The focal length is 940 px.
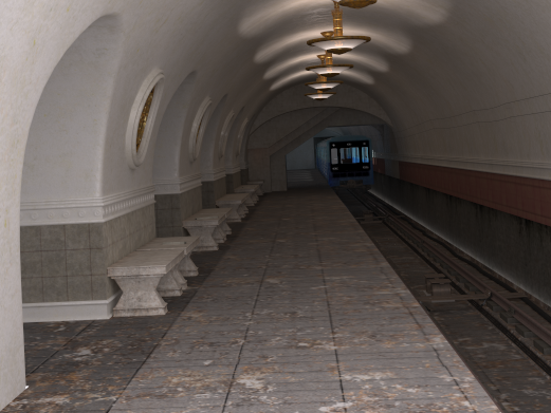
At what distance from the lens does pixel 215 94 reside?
58.7ft

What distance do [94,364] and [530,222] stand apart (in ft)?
32.1

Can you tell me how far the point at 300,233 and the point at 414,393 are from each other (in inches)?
458

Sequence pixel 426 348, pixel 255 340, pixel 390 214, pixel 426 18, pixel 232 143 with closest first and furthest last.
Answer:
1. pixel 426 348
2. pixel 255 340
3. pixel 426 18
4. pixel 232 143
5. pixel 390 214

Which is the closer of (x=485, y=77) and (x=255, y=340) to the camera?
(x=255, y=340)

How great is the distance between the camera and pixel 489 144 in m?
17.7

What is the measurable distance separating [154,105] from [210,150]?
992 cm

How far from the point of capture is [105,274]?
9.49m

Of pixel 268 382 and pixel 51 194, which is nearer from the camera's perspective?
pixel 268 382

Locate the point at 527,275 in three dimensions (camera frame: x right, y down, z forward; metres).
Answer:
(4.19, 1.13, 15.93)

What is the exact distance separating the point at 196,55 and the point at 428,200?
15848mm

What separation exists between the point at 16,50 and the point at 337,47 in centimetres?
895

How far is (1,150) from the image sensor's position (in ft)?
20.3

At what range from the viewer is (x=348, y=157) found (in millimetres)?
44960

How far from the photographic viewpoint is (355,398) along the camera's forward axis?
20.1 ft

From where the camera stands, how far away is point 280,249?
1520 cm

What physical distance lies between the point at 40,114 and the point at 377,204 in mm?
29419

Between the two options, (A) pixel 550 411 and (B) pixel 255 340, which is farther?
(A) pixel 550 411

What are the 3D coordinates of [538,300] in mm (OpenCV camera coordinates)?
(4116, 1458, 14986)

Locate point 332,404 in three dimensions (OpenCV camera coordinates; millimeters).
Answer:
(356, 1236, 6028)

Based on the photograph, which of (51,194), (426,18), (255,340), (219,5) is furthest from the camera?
(426,18)

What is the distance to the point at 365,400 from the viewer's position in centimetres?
607

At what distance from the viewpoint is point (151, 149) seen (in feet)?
40.8
